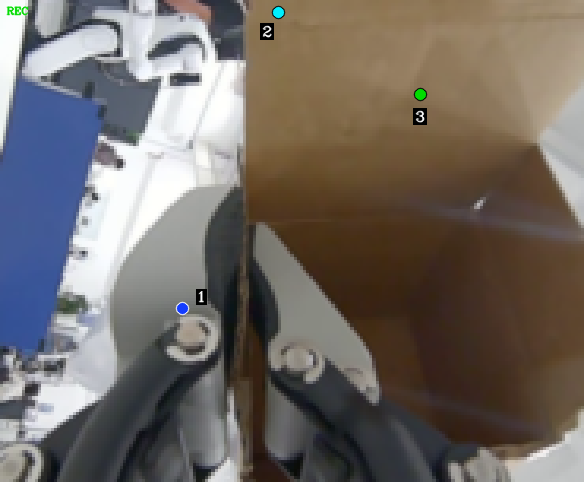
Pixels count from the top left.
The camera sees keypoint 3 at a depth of 0.144 m.
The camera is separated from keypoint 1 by 0.102 m.
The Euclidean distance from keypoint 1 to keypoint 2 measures 0.071 m.
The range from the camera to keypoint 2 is 0.110 m.
